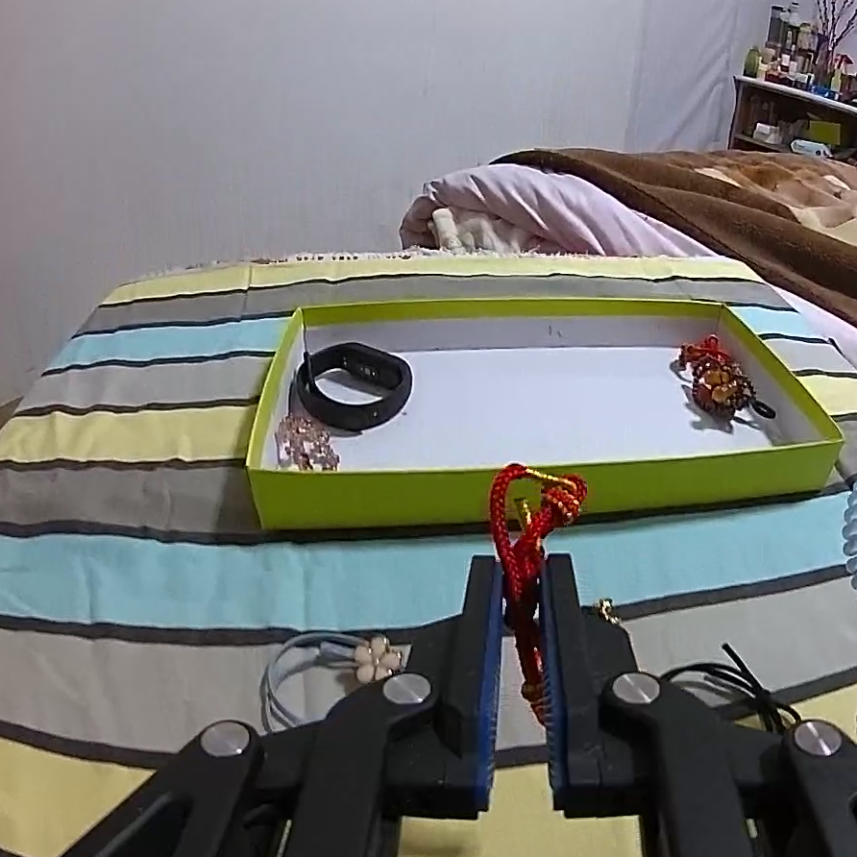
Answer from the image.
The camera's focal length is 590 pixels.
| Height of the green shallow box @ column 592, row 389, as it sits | 3.3 centimetres. |
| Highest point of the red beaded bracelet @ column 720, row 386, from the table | 2.2 centimetres. |
